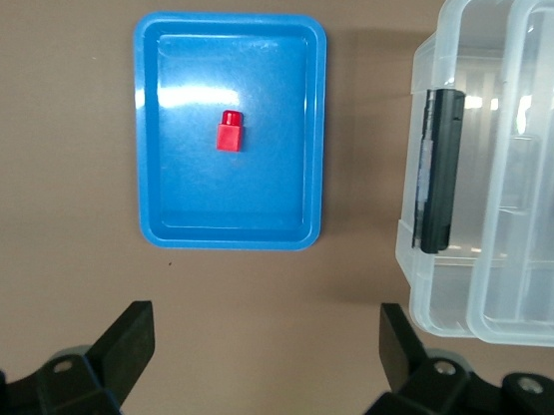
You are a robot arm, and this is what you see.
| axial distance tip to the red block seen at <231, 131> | 38.4 centimetres. |
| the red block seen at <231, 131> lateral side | Left. |
